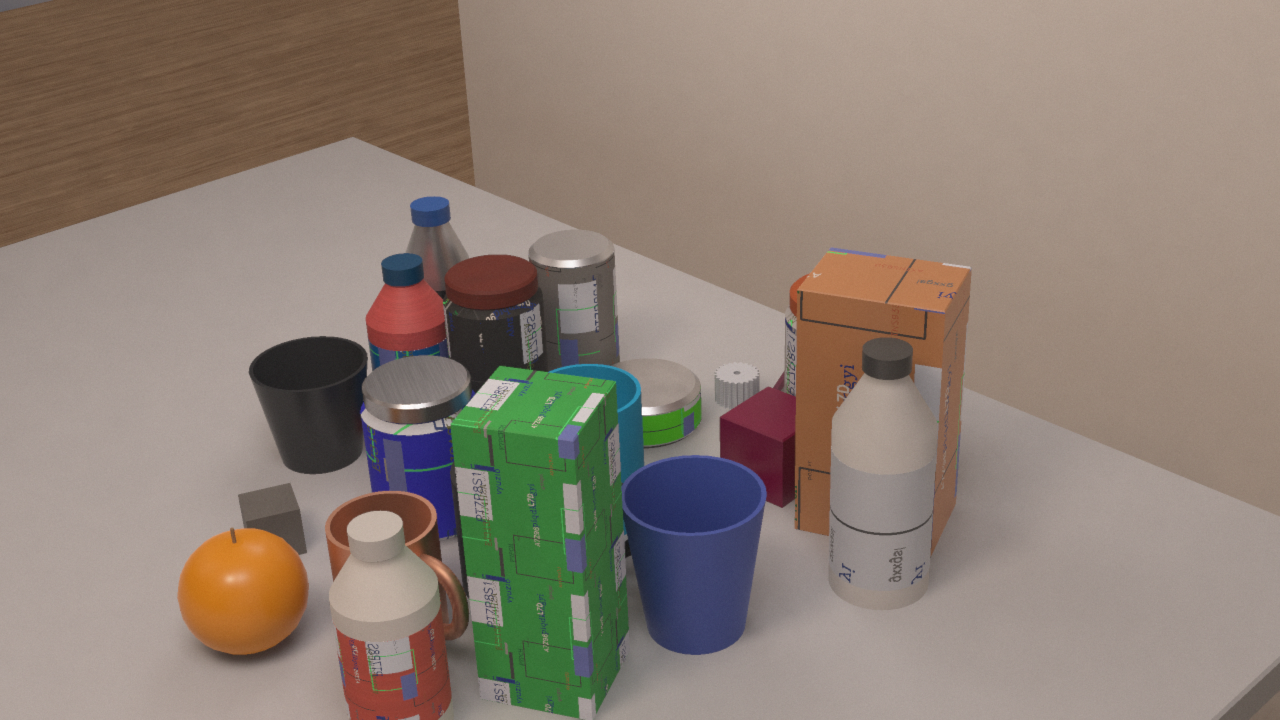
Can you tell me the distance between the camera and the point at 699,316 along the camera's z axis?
1.37 metres

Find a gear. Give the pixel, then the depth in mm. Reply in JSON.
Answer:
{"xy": [735, 384], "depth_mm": 1212}

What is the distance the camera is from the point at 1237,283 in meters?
1.23

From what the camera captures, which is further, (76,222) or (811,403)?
(76,222)

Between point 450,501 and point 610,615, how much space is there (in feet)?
0.62

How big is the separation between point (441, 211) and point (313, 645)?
1.204ft

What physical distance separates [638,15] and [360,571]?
92.1cm

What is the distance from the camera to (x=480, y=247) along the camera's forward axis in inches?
59.64

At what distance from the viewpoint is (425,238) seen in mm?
1209

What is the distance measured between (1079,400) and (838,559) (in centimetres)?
47.3

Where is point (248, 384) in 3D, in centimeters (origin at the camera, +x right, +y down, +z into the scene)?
(-31.9, 2.0, 129.0)

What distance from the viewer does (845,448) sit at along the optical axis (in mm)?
954

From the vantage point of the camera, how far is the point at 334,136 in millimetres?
4019

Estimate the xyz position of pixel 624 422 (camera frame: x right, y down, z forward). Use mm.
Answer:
(-10, 41, 1041)

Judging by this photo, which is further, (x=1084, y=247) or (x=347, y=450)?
(x=1084, y=247)

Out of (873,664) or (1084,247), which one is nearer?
(873,664)

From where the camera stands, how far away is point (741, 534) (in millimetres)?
919

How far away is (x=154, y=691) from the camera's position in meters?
0.95

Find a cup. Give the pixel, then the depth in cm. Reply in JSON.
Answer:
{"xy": [694, 567], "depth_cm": 92.1}
